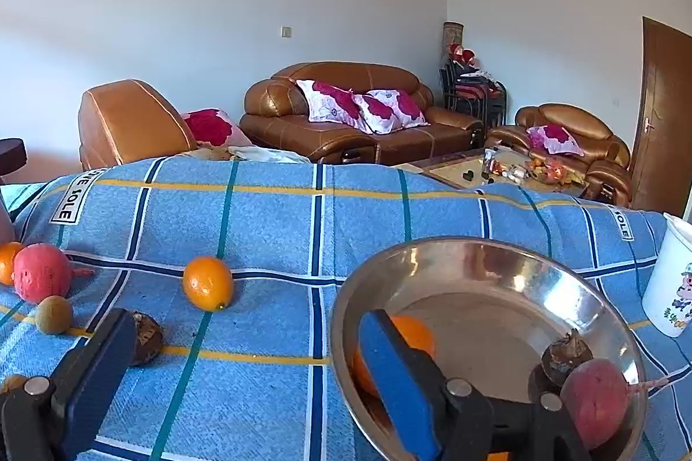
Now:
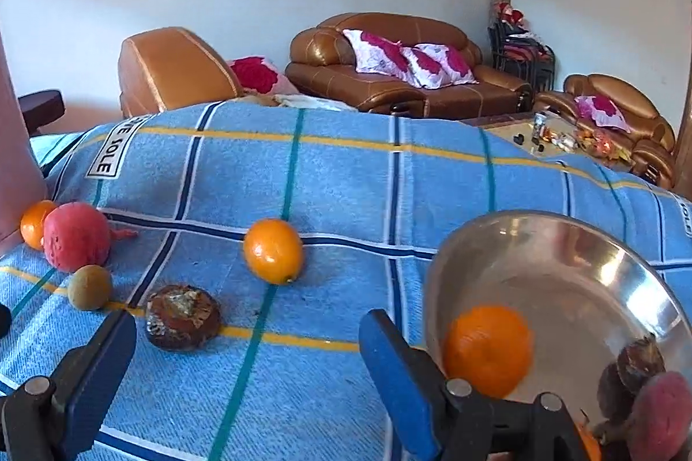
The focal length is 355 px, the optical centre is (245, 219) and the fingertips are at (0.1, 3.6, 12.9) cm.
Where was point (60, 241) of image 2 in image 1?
[29, 276]
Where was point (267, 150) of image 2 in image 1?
[205, 199]
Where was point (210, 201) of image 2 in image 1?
[156, 244]
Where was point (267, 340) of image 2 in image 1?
[202, 356]
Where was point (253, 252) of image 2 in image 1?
[190, 286]
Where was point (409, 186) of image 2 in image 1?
[330, 225]
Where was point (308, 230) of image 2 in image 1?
[240, 266]
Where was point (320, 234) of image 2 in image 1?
[250, 269]
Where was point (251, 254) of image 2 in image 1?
[189, 287]
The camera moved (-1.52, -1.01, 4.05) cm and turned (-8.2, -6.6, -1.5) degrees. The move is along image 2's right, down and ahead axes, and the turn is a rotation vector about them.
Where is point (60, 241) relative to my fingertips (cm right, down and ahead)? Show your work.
Same point in image 1: (29, 276)
Lens distortion: too large to triangulate
Depth by eye: about 20.7 cm
Right of the camera: about -11.9 cm
Down from the camera: about 1.5 cm
Offset = (right, down, depth) - fingertips = (-11.9, 1.5, 20.7) - (0.1, 3.6, 12.9) = (-12.0, -2.1, 7.8) cm
Would closing now pinch that exact spot? no
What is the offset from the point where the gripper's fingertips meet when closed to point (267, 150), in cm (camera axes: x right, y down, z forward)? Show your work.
Same point in image 1: (205, 199)
Lens distortion: small
With the camera's turn undone = (205, 199) rotated by (8.2, 6.6, 1.5) degrees = (247, 147)
Shift in x = 247 - 267 = -20 px
Pixels from centre = 247 - 245 = 2 px
Depth = (focal length * move right - pixels from centre * move ahead) / shift = (355 * (-1.52) - 2 * 4.05) / (-20) = (-539.6 - 8.1) / (-20) = -547.7 / (-20) = 27.4 cm
Right of the camera = (x - centre x) * depth / focal length = (267 - 245) * 27.4 / 355 = 1.7 cm
Down from the camera = (y - centre y) * depth / focal length = (150 - 219) * 27.4 / 355 = -5.3 cm
Offset = (right, down, depth) - fingertips = (1.7, -5.3, 27.4) - (0.1, 3.6, 12.9) = (1.6, -8.9, 14.5) cm
Would closing now pinch that exact spot? no
